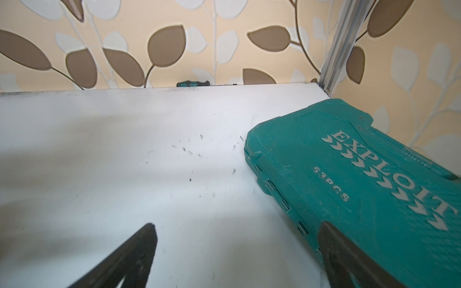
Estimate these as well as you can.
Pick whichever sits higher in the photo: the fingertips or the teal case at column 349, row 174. The teal case at column 349, row 174
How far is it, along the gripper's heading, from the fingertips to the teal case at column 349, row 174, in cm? 7.5 cm
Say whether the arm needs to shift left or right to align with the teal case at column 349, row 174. Right
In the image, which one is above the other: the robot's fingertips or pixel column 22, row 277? The robot's fingertips
